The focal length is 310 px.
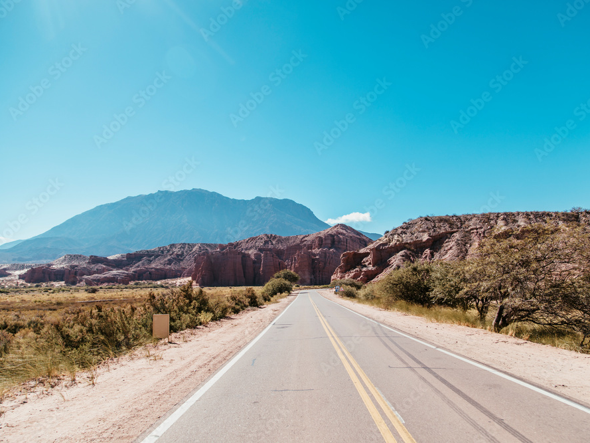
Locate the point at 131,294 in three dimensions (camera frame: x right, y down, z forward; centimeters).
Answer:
(-2717, 1223, 5272)

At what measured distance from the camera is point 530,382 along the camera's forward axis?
560cm

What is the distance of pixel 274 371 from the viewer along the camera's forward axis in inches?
265

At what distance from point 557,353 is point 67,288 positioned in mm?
99388

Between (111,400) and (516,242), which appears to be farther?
(516,242)

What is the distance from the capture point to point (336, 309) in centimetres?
2387

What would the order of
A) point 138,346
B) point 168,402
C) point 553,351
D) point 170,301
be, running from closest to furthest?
point 168,402 < point 553,351 < point 138,346 < point 170,301

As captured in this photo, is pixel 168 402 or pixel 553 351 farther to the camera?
pixel 553 351

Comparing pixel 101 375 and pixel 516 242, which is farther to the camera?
pixel 516 242

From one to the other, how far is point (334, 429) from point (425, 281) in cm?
1999

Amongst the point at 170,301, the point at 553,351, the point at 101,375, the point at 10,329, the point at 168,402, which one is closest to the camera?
the point at 168,402

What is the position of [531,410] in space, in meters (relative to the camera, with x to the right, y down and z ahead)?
(3.37, 2.70, 4.28)

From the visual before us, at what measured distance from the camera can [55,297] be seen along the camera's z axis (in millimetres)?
48896

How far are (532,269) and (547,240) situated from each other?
1.16 meters

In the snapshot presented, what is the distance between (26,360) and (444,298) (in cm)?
1864

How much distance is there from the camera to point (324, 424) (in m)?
3.99

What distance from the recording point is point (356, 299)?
38334 millimetres

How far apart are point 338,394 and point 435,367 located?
283 cm

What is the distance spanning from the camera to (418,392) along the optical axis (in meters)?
5.06

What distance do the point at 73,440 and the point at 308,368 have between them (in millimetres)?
4263

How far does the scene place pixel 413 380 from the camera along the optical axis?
5.71 metres

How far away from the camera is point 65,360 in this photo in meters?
8.07

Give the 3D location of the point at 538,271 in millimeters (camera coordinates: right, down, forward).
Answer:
(8754, 1826, 10786)
